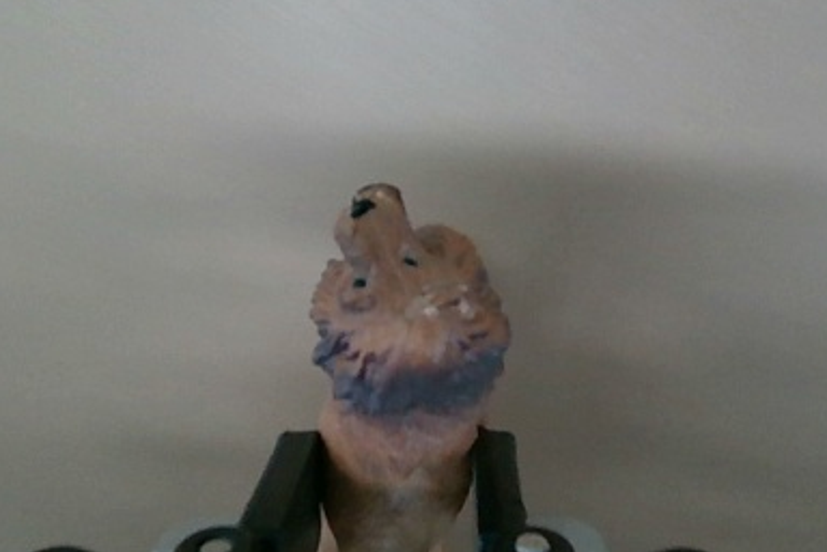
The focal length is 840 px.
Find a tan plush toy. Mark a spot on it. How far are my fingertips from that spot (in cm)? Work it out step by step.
Where the fingertips would meet: at (393, 482), depth ≈ 16.4 cm
Tan plush toy: at (408, 318), depth ≈ 13.6 cm
Ahead = object depth - fingertip depth = 13.6 - 16.4 = -2.8 cm
Right of the fingertips ≈ 0.4 cm
Down from the fingertips ≈ -3.8 cm
Total distance = √(ahead² + right² + down²) = √((-2.8)² + 0.4² + (-3.8)²) = 4.7 cm
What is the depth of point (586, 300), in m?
0.25
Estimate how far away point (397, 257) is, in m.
0.14
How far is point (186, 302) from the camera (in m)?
0.26
